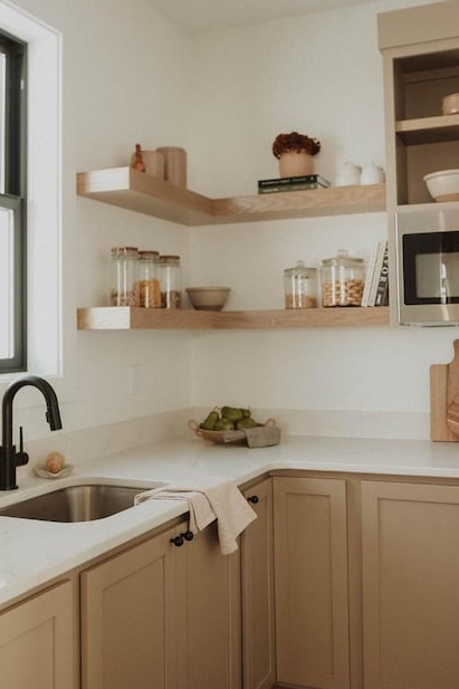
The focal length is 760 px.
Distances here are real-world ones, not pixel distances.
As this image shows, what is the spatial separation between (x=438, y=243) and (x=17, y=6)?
1577 mm

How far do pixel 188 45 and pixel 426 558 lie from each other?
2404 millimetres

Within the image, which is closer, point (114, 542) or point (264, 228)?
point (114, 542)

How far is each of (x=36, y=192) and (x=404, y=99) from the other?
1.48 meters

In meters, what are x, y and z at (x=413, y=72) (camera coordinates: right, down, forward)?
(0.73, -1.07, 2.93)

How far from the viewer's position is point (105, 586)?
166cm

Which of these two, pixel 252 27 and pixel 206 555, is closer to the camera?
pixel 206 555

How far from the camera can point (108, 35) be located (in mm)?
2789

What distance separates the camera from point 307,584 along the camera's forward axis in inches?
101

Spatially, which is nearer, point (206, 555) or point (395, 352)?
point (206, 555)

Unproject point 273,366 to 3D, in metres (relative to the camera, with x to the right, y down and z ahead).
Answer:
(0.19, 0.09, 3.25)

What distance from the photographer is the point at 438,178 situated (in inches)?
105

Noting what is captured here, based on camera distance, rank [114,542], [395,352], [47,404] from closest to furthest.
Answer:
[114,542] → [47,404] → [395,352]

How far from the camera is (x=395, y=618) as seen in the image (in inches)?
96.8

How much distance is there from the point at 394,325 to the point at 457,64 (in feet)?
3.46

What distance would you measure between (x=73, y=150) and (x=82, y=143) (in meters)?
0.08

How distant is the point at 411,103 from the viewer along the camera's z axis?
297cm

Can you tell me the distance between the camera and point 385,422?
3038 millimetres

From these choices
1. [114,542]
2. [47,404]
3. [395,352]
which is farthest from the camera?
[395,352]

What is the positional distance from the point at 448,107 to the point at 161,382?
1.54m

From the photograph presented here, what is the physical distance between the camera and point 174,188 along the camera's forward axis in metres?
2.80

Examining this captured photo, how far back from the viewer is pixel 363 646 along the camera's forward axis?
250 centimetres

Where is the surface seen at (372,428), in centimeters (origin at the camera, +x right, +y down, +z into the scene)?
(58, 34, 306)
